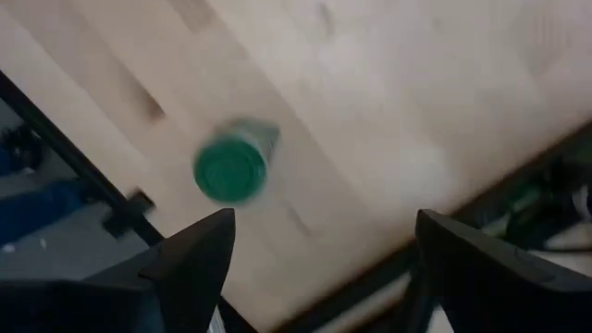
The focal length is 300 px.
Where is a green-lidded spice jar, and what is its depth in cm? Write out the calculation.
Pixel: (233, 160)
Opposite edges: (201, 148), (268, 169)
Span in pixels = √((268 - 201)² + (169 - 148)²) = 70 px
Actual span ≈ 4.1 cm
Distance = focal length × actual span / span in pixels = 300 × 4.1 / 70 = 17.6 cm
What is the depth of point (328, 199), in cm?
29.8
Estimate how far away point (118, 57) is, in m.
0.266
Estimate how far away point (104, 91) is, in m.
0.273
